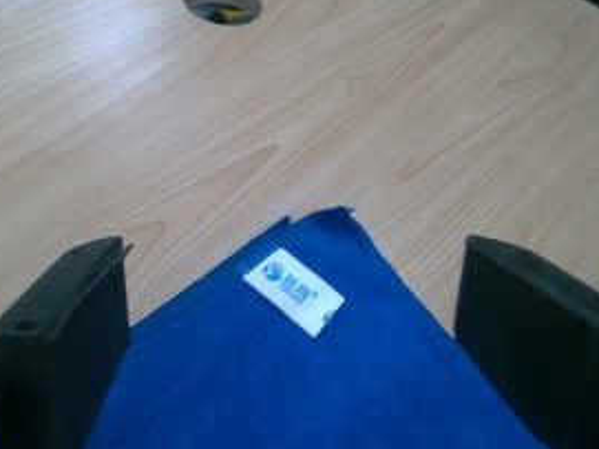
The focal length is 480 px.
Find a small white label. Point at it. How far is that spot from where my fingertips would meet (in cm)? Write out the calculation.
Where the fingertips would meet: at (282, 270), depth ~ 11.4 cm
Small white label: at (288, 284), depth ~ 19.3 cm
Ahead = object depth - fingertip depth = 19.3 - 11.4 = 7.9 cm
Right of the fingertips ~ 0.9 cm
Down from the fingertips ~ 1.1 cm
Distance = sqrt(ahead**2 + right**2 + down**2) = sqrt(7.9**2 + 0.9**2 + 1.1**2) = 8.0 cm
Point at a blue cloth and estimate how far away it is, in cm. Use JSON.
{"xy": [259, 414], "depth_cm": 16.6}
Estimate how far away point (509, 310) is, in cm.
8.5
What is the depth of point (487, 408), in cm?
17.9
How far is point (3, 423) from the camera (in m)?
0.064
